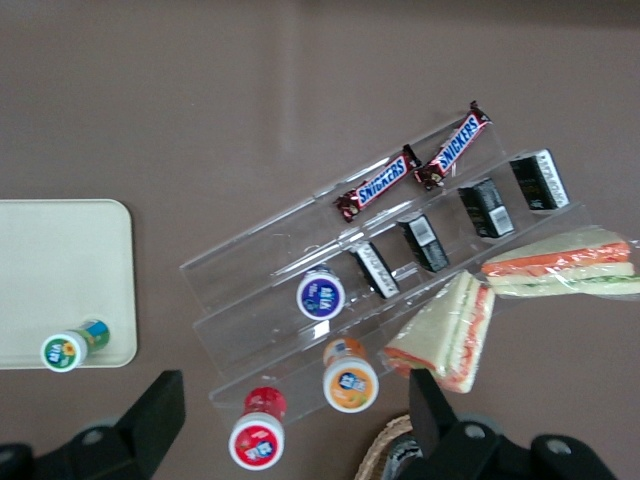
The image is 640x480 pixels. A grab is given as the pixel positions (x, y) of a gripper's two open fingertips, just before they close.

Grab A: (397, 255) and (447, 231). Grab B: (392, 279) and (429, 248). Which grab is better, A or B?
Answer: A

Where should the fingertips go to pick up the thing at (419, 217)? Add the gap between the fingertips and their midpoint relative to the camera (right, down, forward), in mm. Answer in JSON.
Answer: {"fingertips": [[404, 250], [438, 232]], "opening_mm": 50, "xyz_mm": [127, 2, 503]}

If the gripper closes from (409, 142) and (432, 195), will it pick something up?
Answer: Yes

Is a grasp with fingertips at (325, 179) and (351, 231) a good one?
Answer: No

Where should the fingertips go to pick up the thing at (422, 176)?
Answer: [[397, 145], [428, 195]]

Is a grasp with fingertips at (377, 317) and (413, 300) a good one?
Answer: No

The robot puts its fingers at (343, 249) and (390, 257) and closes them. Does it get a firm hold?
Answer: Yes

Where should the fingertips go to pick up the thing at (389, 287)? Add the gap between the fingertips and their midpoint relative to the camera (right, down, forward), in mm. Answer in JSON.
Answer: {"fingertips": [[355, 278], [390, 258]], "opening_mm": 51, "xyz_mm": [63, 36, 499]}

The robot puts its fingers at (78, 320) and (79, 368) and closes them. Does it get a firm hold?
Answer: Yes

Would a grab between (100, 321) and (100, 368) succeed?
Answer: No

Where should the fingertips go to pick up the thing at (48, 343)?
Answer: [[61, 323], [87, 366]]

